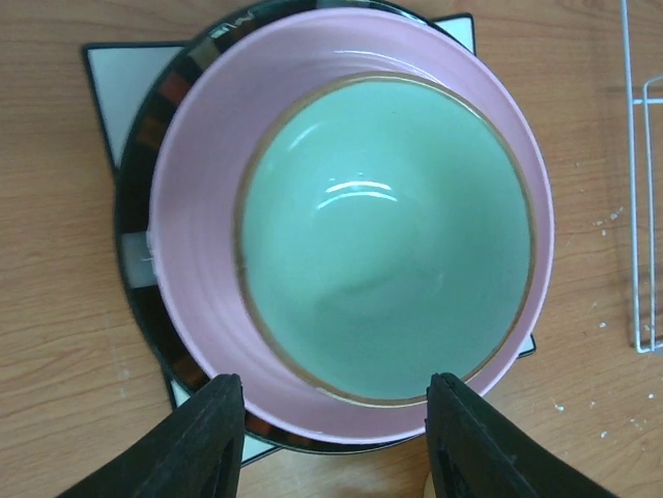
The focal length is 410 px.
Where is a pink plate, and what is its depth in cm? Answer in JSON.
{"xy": [300, 52], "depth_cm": 18.4}
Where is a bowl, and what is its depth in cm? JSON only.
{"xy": [383, 228], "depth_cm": 18.4}
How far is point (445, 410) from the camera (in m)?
0.079
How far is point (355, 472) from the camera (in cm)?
24.6
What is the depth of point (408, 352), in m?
0.166
